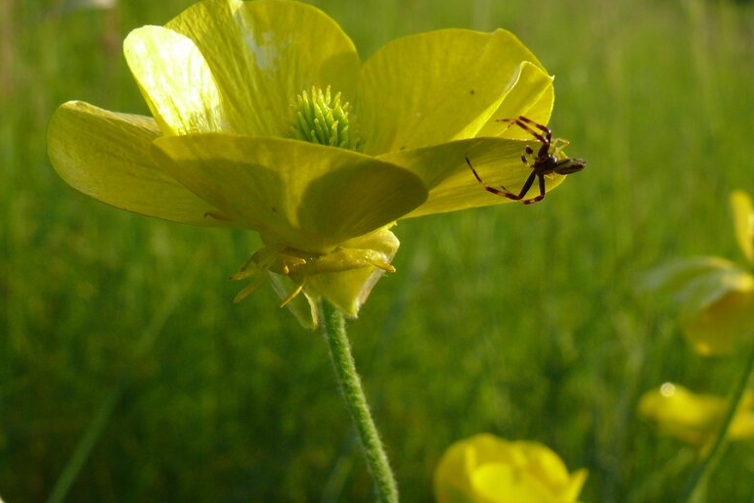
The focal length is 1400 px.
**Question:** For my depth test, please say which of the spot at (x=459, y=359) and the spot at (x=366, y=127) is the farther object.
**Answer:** The spot at (x=459, y=359)

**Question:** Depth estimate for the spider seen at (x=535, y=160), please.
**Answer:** Approx. 9.5 centimeters

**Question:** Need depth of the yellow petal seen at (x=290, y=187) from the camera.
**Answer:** Approx. 9.1 centimeters

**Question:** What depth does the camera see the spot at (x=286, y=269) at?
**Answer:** Approx. 9.5 centimeters

